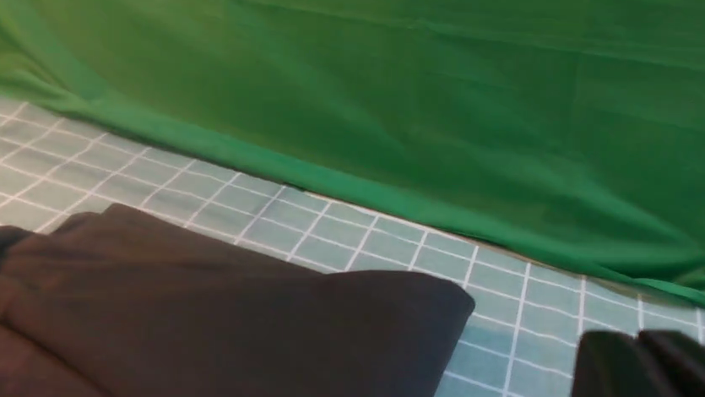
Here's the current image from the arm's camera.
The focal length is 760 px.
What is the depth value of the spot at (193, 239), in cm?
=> The spot at (193, 239) sits about 61.7cm away.
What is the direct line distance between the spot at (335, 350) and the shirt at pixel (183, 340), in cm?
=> Straight line: 9.3cm.
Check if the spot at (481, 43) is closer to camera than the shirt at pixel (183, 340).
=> No
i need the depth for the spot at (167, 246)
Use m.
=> Close to 0.602m.
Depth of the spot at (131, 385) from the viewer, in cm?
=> That's 41.1cm.
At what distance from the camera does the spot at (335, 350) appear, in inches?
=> The spot at (335, 350) sits about 18.8in away.
